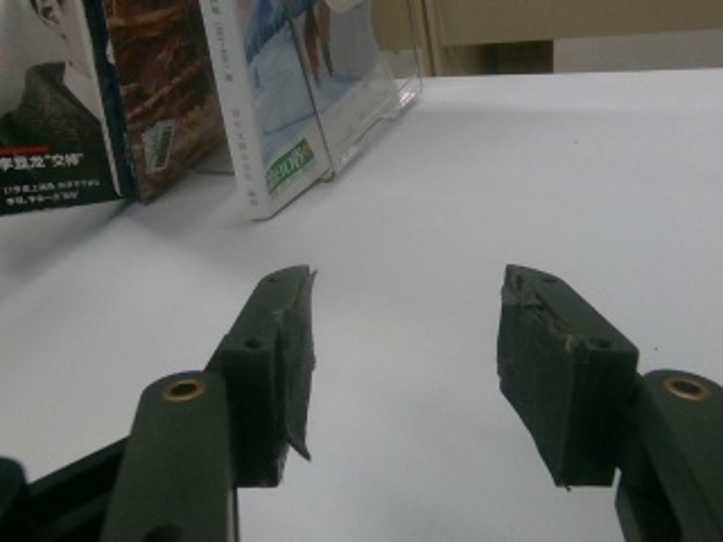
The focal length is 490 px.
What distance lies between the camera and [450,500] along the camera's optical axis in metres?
0.15

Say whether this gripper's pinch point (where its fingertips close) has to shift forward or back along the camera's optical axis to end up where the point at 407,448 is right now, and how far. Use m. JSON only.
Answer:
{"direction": "forward", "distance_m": 0.055}

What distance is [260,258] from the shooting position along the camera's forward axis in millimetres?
275

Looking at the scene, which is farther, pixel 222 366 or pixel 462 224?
pixel 462 224

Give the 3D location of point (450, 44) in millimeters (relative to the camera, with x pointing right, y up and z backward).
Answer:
(295, 749, -1616)

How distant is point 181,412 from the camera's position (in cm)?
6.5

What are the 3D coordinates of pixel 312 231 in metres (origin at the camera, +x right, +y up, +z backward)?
(-0.028, 0.023, -0.285)

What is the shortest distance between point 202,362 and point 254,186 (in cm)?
11.5

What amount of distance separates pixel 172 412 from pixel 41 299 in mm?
283

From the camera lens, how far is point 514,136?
1.045 ft

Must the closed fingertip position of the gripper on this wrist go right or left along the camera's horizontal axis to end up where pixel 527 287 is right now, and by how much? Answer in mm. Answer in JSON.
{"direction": "right", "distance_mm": 22}

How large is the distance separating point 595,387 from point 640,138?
0.26 metres

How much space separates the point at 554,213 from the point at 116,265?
0.845 ft

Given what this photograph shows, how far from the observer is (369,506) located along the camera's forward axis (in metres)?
0.15

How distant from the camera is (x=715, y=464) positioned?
0.05 metres

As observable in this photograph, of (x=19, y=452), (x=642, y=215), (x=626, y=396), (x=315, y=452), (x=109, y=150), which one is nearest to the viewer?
(x=626, y=396)

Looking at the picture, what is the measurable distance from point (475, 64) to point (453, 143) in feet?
5.48

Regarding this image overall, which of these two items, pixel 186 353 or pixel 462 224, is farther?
pixel 462 224

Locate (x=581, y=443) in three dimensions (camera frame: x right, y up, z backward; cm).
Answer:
(3.4, -2.7, -7.5)

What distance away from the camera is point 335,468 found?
0.17 metres

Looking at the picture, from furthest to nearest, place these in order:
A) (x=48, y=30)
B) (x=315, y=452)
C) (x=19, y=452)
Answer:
1. (x=48, y=30)
2. (x=19, y=452)
3. (x=315, y=452)

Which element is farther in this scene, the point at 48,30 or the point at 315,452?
the point at 48,30

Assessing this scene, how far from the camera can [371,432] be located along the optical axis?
174mm

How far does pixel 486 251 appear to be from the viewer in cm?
23.7

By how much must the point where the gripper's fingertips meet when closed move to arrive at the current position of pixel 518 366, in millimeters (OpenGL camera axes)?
(20, -9, 20)

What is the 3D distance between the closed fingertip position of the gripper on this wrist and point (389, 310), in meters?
0.11

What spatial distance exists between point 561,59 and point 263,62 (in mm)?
2096
